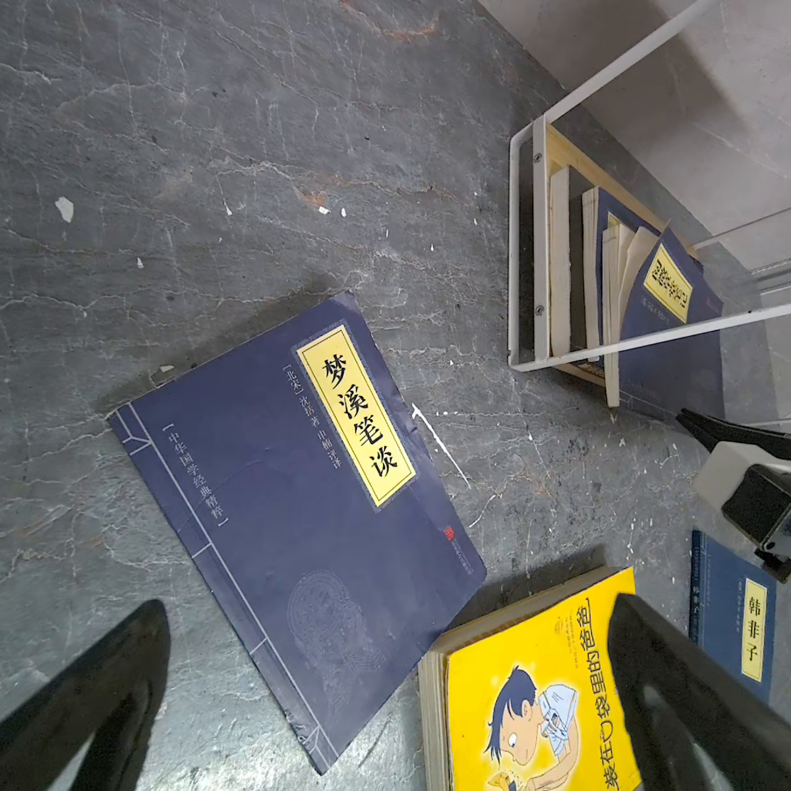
Q: Pushing the navy book @ (275,446) away from the yellow-spined book @ (517,687): left or right, camera view?
A: left
Q: Would shifting the gripper to the left, as the camera sees it, shrink its sideways misalignment with the yellow-spined book @ (517,687)?
A: no
